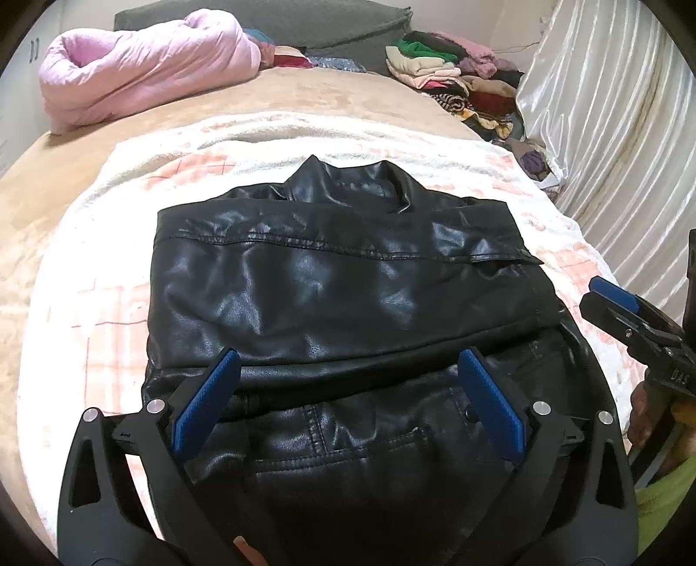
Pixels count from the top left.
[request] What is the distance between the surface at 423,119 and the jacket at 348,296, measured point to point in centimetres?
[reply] Roughly 82.3 cm in a straight line.
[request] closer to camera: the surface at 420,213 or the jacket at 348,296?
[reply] The jacket at 348,296, I think.
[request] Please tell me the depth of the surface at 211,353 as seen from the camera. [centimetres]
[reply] It's about 14.2 cm away.
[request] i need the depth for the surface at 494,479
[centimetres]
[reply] 13.9 cm from the camera.
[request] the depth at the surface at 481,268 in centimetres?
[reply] Close to 25.6 cm.
